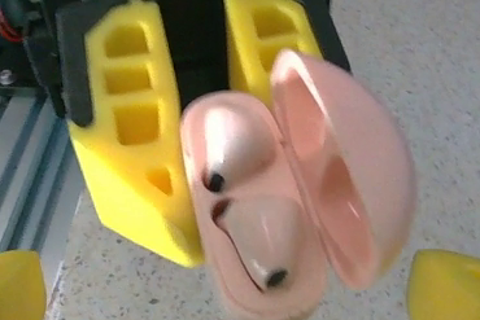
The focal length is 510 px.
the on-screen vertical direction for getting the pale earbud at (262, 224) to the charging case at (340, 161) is up
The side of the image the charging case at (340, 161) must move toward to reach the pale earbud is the left.
